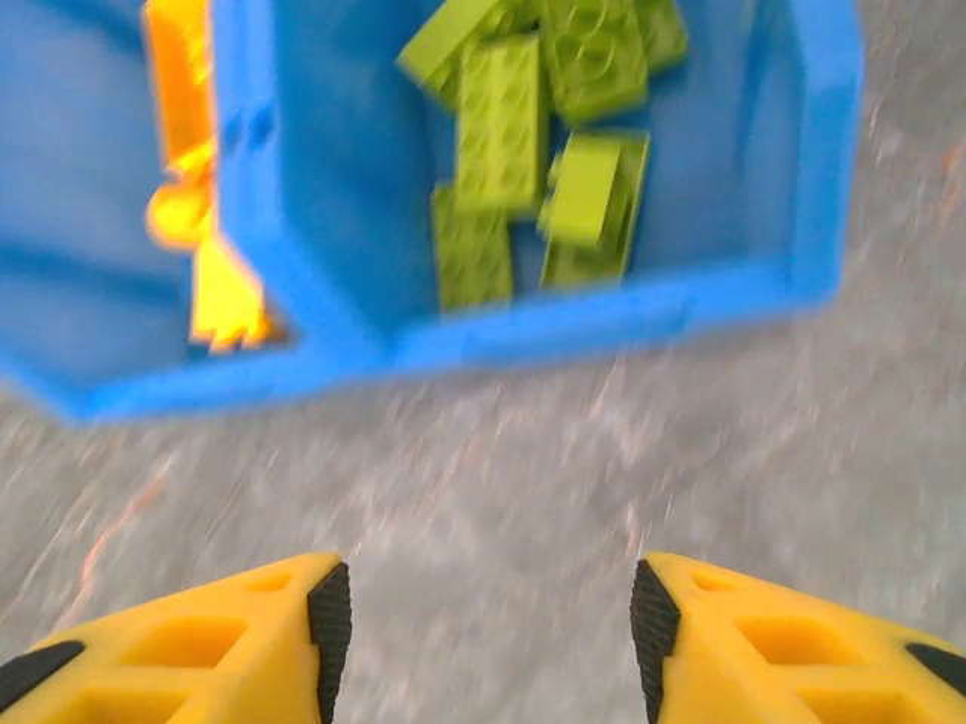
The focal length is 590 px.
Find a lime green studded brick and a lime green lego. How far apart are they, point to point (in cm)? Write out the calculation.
Lime green studded brick: pixel (504, 109), depth ≈ 22.5 cm
Lime green lego: pixel (474, 267), depth ≈ 24.7 cm
Offset in the image plane ≈ 5.9 cm
Depth offset = 24.7 − 22.5 = 2.2 cm
Distance = √(offset in the image plane² + depth offset²) = √(5.9² + 2.2²) = 6.3 cm
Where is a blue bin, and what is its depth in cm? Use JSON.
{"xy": [337, 150], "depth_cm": 19.4}
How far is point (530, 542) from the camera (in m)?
0.242
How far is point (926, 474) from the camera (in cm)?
19.9
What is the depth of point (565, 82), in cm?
22.1
